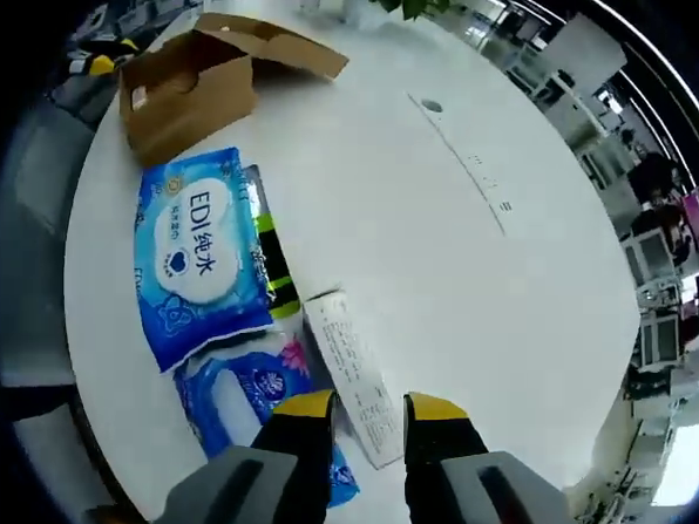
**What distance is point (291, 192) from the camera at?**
235 mm

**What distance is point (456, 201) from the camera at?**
276 mm

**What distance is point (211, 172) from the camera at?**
189 mm

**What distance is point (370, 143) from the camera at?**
280 mm

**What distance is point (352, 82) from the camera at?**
328 mm

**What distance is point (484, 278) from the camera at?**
247 mm

